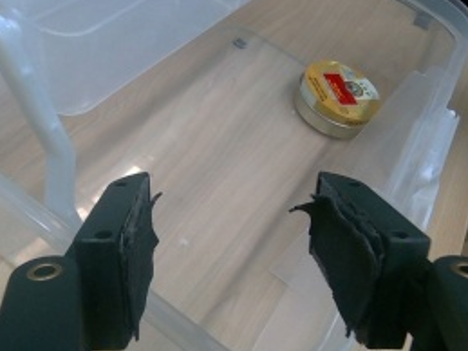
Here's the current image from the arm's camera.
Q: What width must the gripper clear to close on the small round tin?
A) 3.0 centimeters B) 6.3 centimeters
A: B) 6.3 centimeters
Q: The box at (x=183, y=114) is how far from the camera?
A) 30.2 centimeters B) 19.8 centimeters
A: A) 30.2 centimeters
